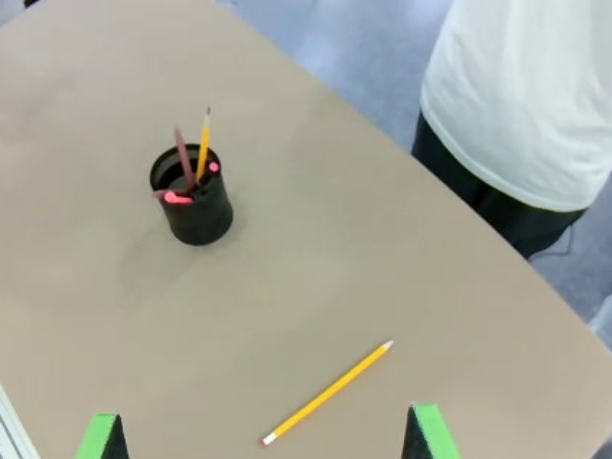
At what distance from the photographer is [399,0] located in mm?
2300

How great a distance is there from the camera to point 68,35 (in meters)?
0.85

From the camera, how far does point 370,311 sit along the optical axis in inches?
23.13

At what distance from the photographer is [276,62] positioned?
78.4cm

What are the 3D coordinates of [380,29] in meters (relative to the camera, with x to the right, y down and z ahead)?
(0.338, -0.885, 2.195)

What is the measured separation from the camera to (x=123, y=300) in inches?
23.58

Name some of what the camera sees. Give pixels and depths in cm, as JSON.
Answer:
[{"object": "pencil", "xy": [326, 393], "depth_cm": 53.6}]

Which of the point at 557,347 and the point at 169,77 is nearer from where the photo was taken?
the point at 557,347

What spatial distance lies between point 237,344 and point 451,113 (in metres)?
0.48

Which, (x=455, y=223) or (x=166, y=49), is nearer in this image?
(x=455, y=223)

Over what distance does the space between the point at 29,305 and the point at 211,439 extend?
29.5 cm

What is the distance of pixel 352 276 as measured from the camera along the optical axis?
23.99 inches

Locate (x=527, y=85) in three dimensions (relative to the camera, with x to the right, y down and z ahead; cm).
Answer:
(28.4, -18.6, 61.3)

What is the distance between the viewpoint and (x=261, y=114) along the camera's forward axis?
2.405 feet

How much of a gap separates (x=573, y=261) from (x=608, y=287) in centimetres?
15.5

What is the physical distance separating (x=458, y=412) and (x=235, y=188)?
1.266 feet

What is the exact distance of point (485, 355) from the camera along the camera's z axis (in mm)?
558

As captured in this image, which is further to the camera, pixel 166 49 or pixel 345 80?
pixel 345 80
